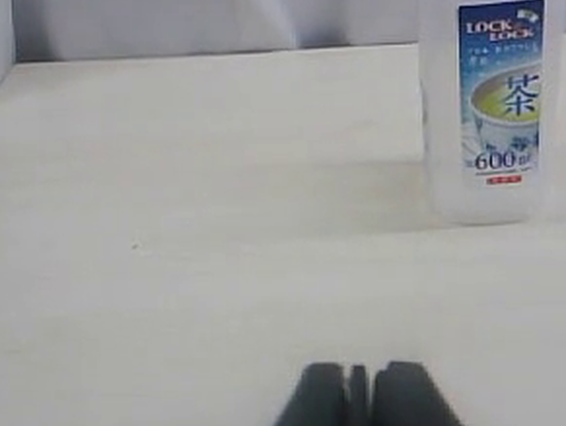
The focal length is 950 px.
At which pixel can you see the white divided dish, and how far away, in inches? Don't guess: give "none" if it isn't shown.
none
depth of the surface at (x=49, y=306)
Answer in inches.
18.1 inches.
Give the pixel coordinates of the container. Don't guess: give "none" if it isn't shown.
(x=496, y=32)
